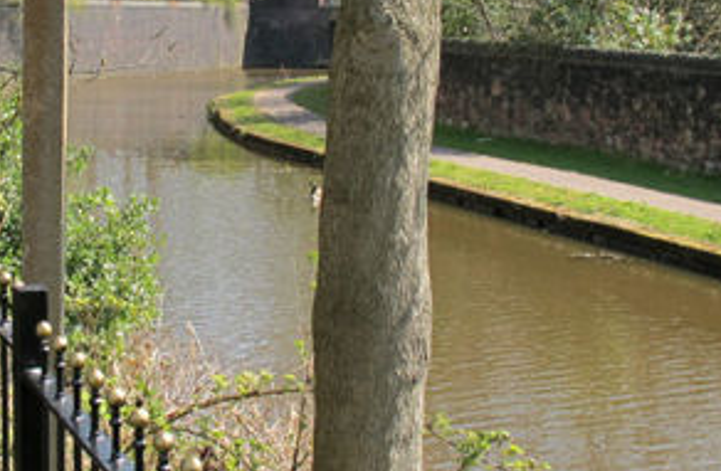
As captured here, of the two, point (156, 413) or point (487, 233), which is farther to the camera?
point (487, 233)

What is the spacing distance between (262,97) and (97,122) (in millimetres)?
5337

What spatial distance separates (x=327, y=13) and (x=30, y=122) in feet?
162

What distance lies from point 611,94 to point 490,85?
3813mm

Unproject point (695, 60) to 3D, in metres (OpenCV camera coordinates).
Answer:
(4.39, -2.31, 20.71)

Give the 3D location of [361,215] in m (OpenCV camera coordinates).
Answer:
(0.00, -0.06, 4.46)

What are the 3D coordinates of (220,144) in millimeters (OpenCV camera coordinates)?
(-2416, -1581, 26996)

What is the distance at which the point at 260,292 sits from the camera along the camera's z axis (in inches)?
508

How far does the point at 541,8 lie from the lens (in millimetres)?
25069

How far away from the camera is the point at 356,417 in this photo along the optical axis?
459 cm

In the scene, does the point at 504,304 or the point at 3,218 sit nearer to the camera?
the point at 3,218

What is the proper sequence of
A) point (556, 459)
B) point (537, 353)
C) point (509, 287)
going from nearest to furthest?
point (556, 459), point (537, 353), point (509, 287)

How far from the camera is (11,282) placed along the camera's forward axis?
9.55 feet

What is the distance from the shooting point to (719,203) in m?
18.2

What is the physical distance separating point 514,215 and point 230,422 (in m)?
11.6

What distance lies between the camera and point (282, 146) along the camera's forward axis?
81.2 feet

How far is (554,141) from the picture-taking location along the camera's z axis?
24417mm

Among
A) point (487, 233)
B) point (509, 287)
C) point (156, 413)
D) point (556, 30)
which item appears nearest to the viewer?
point (156, 413)

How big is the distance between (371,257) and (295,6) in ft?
171

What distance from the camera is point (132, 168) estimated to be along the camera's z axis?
22377 millimetres

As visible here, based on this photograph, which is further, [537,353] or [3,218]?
[537,353]

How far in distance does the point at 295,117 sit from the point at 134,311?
2130cm

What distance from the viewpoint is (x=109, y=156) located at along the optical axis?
23.9 metres
